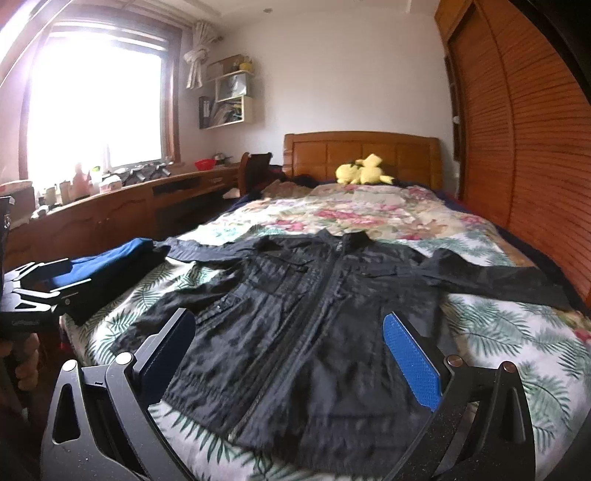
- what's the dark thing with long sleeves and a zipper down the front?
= a black jacket
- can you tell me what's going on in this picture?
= a black gripper is held over a bed with a dark jacket spread out on it, in a bedroom with a bright window and wooden furniture.
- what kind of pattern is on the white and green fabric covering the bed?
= it has a print of green palm or fern-like leaves on a white background.
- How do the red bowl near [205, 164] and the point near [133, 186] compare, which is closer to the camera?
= point near [133, 186]
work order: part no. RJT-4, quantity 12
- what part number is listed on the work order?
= the part number is RJT-4.
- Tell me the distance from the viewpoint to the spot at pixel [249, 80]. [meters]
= 1.87
